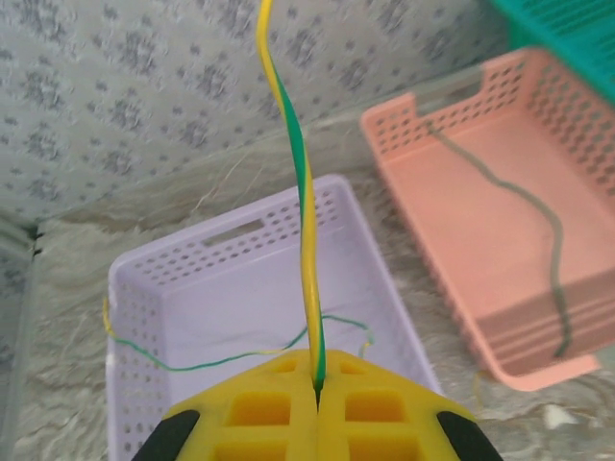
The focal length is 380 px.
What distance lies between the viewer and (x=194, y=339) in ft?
1.336

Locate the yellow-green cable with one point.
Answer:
(303, 191)

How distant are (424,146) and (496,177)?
90 mm

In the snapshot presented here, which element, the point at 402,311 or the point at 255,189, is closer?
the point at 402,311

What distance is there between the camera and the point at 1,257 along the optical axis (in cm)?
53.9

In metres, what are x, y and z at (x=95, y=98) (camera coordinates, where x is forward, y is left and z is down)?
(0.436, 0.253, -0.155)

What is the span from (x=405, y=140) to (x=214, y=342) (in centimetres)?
31.2

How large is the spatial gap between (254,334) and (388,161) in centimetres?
25.5

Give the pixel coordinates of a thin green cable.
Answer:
(230, 359)

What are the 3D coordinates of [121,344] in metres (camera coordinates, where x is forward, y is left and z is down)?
(0.345, 0.176, 0.104)

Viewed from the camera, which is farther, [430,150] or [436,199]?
[430,150]

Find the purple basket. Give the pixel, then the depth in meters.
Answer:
(143, 279), 0.403 meters

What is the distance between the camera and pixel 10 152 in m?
0.466

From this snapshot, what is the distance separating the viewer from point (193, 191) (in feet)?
1.691

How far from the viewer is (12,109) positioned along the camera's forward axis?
422mm

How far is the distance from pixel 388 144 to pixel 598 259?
239 millimetres

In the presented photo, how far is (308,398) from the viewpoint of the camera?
68 mm

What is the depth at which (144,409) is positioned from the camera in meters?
0.337

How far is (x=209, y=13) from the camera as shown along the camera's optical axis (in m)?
0.393

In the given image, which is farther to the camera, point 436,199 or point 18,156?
point 18,156
